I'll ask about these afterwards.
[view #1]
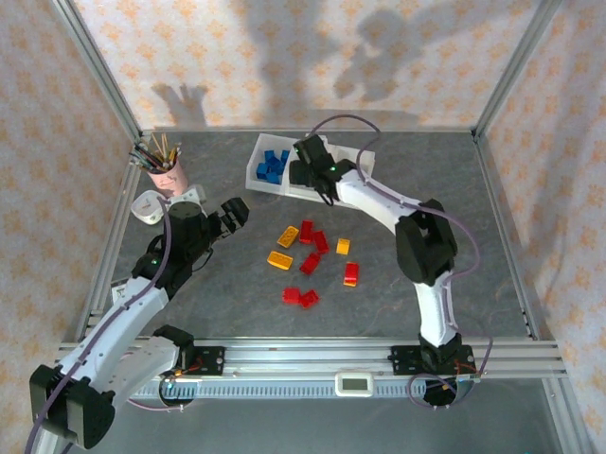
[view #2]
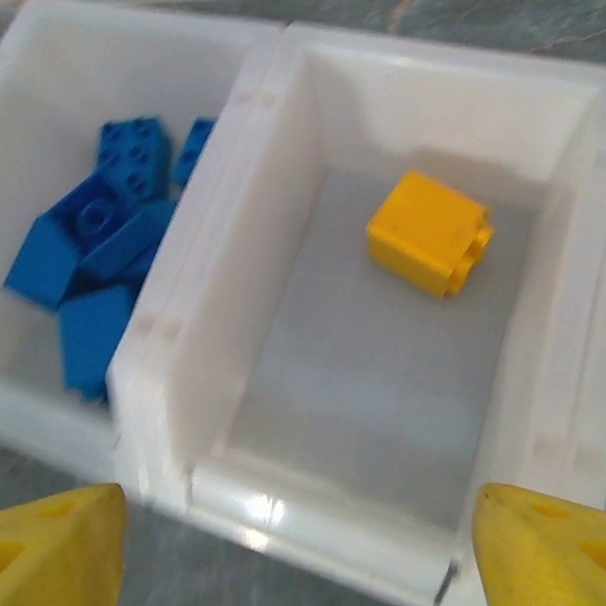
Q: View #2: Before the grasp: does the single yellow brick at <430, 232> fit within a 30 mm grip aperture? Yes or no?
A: No
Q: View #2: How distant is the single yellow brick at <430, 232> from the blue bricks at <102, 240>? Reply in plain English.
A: Roughly 131 mm in a straight line.
